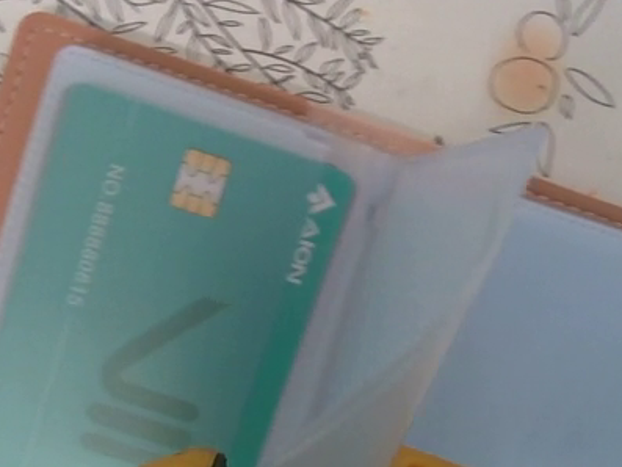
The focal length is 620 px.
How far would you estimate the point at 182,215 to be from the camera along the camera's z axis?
0.11 metres

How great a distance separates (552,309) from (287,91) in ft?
0.22

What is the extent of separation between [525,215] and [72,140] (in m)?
0.09

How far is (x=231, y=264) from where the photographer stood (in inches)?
4.45

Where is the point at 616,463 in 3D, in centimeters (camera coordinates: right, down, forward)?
(6.0, 4.5, 12.1)

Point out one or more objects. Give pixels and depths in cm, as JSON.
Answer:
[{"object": "card holder", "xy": [602, 348], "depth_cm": 11.9}, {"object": "green card", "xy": [148, 333], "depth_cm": 11.5}]

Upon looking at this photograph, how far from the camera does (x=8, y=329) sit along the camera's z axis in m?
0.12

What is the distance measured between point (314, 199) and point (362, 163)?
0.01 meters

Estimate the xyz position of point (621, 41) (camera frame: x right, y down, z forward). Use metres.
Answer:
(0.060, -0.037, 0.122)

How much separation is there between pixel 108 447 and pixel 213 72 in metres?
0.08

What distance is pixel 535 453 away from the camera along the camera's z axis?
120 mm

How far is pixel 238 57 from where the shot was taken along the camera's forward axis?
0.12 meters

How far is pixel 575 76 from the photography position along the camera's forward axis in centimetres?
12.3

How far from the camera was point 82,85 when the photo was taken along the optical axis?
0.369 ft

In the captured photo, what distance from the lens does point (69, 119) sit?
4.42 inches
